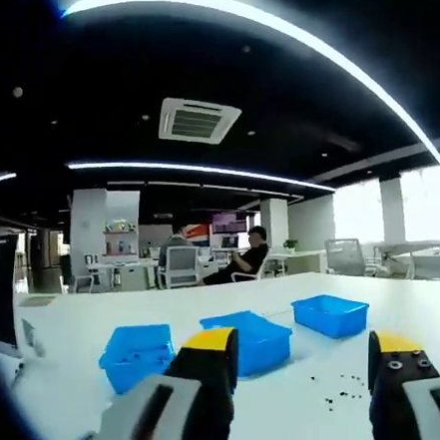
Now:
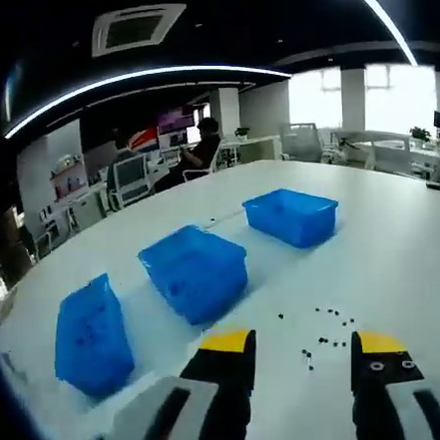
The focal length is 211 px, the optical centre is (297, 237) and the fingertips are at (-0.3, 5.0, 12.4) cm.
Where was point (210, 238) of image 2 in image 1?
[263, 321]
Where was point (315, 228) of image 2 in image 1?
[349, 324]
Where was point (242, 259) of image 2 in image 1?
[288, 337]
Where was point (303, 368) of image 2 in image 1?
[326, 412]
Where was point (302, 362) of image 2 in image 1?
[325, 407]
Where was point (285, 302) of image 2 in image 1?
[318, 371]
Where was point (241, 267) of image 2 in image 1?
[286, 343]
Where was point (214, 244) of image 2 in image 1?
[265, 327]
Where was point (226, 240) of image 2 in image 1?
[276, 324]
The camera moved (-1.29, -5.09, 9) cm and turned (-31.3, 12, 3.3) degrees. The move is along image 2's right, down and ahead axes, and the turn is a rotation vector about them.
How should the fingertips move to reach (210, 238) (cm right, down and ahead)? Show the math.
Same point in image 1: (263, 321)
Lens distortion: too large to triangulate
Depth ≈ 32.5 cm
Right of the camera ≈ -14.4 cm
Down from the camera ≈ 0.3 cm
From the fingertips = (right, down, depth) - fingertips = (-14.4, 0.3, 32.5) - (-0.3, 5.0, 12.4) = (-14.1, -4.7, 20.1) cm
Between the fingers? no
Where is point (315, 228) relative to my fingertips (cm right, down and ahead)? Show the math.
Same point in image 1: (349, 324)
Lens distortion: too large to triangulate
Depth ≈ 37.0 cm
Right of the camera = (x - centre x) * depth / focal length = (315 - 297) * 37.0 / 211 = 3.2 cm
Down from the camera = (y - centre y) * depth / focal length = (228 - 237) * 37.0 / 211 = -1.6 cm
From the fingertips = (right, down, depth) - fingertips = (3.2, -1.6, 37.0) - (-0.3, 5.0, 12.4) = (3.5, -6.6, 24.6) cm
Between the fingers? no
